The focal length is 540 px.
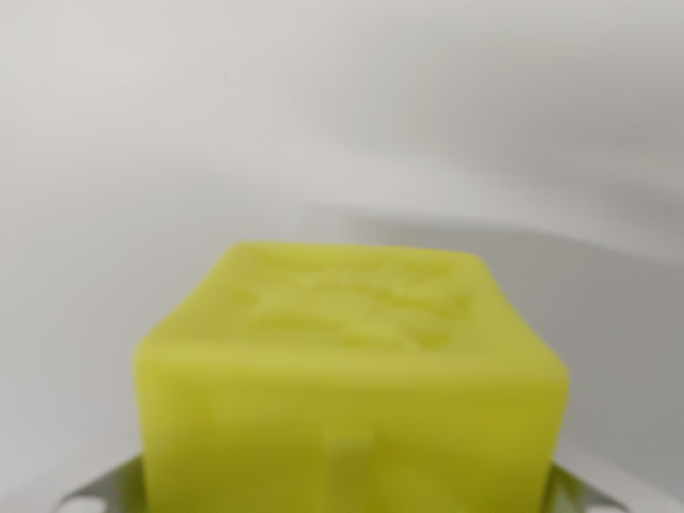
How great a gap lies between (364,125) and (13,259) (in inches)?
4.46

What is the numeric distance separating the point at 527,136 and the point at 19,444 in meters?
0.19

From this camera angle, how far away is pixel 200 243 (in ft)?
0.53

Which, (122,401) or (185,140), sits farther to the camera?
(122,401)

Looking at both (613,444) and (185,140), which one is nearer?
(185,140)

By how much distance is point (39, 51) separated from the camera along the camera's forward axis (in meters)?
0.15

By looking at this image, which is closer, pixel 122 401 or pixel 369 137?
pixel 369 137

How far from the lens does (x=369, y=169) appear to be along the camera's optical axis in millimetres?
155

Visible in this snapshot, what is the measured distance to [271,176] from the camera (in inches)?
6.16

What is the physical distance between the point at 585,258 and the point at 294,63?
100 mm

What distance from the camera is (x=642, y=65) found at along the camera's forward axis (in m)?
0.14

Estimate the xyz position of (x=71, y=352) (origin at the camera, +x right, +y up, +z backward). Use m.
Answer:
(-0.089, -0.030, -0.174)

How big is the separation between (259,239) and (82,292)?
5.8cm

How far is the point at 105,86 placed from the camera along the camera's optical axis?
0.493 ft

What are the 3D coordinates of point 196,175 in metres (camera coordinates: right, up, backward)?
(-0.045, 0.024, -0.157)

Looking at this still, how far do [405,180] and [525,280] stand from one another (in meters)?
0.05

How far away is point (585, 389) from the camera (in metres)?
0.17

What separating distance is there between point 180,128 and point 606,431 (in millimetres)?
161

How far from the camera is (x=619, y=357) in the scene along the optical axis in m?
0.17

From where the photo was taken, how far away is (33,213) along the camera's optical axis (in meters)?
0.16

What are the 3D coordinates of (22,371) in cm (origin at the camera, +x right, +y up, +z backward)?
(-10.6, -3.7, -17.6)
